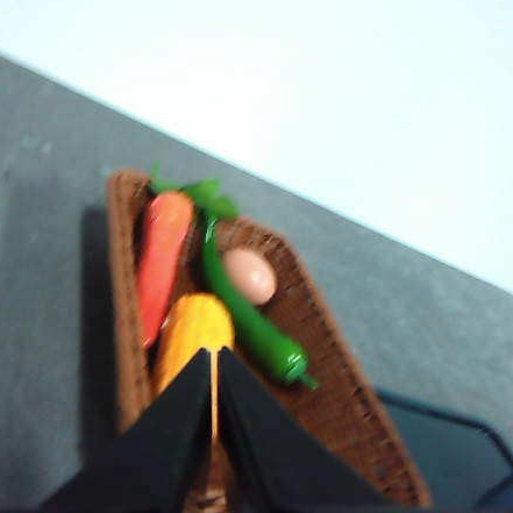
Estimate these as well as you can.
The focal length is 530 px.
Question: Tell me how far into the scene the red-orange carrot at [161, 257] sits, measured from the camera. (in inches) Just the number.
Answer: 15.7

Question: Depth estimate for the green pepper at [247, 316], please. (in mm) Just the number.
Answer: 423

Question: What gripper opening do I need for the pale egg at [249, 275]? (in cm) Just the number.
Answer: 5.7

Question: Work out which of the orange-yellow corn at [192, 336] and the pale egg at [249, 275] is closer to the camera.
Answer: orange-yellow corn

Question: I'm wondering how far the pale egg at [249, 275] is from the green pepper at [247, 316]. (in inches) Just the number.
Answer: 2.0

